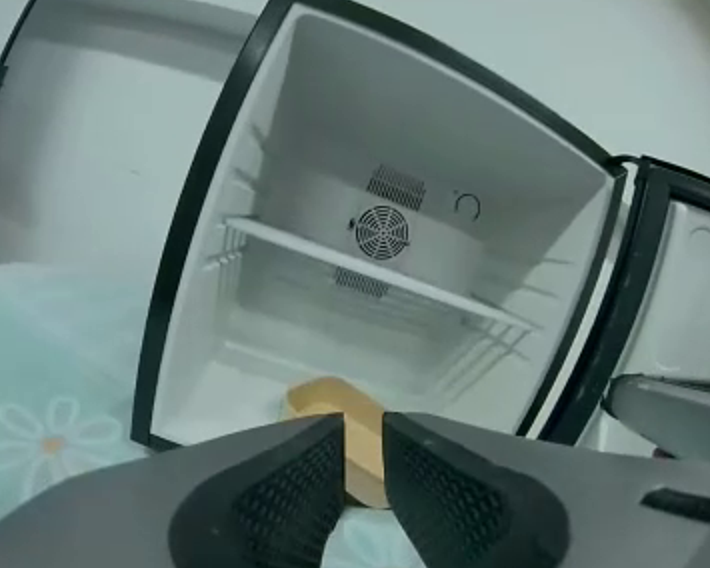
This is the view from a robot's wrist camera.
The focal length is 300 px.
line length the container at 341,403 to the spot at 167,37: 1.114 meters
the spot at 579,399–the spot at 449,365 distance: 0.230 meters
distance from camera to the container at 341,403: 0.372 meters
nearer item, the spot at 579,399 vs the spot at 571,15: the spot at 579,399
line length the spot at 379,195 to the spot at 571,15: 1.042 meters
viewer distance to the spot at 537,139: 0.257 meters
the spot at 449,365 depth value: 0.469 meters
